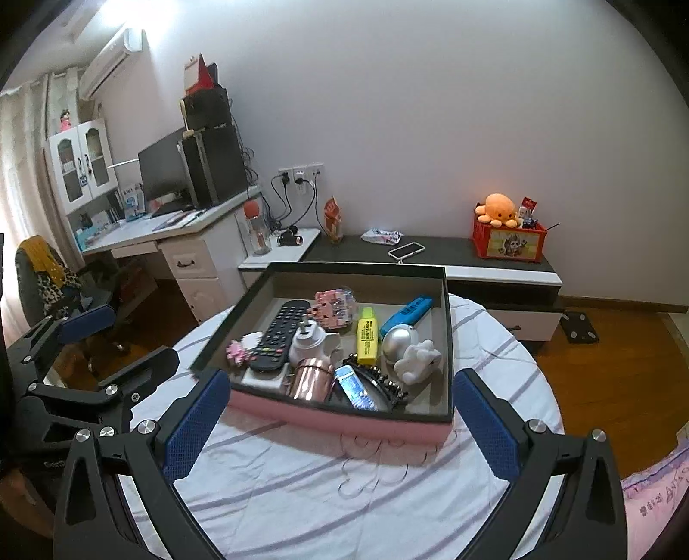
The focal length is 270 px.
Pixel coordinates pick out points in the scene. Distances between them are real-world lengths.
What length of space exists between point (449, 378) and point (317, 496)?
16.7 cm

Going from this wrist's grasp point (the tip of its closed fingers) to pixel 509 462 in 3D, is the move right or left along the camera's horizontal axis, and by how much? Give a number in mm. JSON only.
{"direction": "right", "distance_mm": 53}

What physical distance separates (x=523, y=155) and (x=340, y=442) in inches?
52.97

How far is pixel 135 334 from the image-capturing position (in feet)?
5.223

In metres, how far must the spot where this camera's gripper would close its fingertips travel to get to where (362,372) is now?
0.168

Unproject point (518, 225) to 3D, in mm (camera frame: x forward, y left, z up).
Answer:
(945, -787, 305)

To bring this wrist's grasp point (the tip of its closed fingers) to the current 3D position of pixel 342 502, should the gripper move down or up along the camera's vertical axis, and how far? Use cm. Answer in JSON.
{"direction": "down", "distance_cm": 14.7}

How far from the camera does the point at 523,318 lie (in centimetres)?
96.1

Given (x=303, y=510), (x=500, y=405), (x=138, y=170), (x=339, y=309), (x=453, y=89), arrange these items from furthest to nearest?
(x=138, y=170) > (x=453, y=89) > (x=339, y=309) > (x=303, y=510) > (x=500, y=405)

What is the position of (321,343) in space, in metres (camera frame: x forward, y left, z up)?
(0.291, 0.020, -0.053)

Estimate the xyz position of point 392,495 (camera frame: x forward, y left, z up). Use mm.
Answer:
(182, -47, -176)

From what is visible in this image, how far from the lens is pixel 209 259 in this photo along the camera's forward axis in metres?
1.005

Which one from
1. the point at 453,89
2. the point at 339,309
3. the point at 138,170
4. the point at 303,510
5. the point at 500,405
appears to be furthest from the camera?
the point at 138,170

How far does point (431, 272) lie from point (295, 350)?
21.9 centimetres

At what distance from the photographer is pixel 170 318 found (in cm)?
170.0

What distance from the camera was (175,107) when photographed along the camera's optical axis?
3.563 feet

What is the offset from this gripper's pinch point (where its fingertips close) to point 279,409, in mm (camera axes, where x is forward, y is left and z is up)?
(115, 61, -77)

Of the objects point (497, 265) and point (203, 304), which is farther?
point (203, 304)

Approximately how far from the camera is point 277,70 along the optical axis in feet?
3.003

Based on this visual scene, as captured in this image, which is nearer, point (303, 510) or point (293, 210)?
point (303, 510)

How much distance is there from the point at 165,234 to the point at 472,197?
1421 millimetres

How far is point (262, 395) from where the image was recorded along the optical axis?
235mm

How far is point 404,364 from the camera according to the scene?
0.259 metres

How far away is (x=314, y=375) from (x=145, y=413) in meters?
0.255

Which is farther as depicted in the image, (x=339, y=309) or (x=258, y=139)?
(x=258, y=139)

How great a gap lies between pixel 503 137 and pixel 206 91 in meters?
1.366

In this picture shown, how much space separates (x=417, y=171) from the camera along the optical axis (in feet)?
3.620
